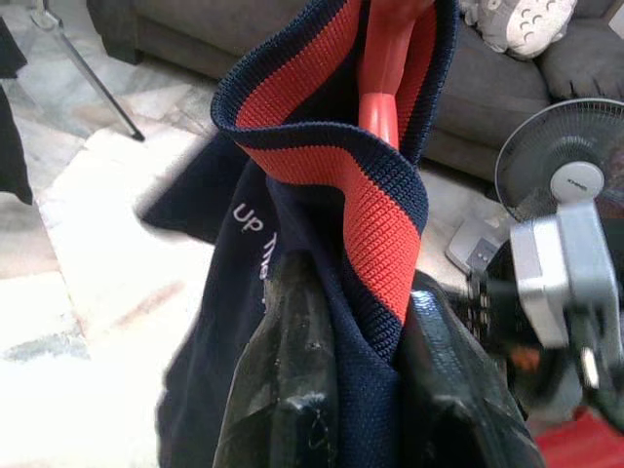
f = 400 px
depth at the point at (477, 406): 0.055 m
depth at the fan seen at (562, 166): 0.919 m
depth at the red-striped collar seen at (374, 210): 0.063 m
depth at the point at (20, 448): 0.647 m
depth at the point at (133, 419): 0.714 m
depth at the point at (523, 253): 0.143 m
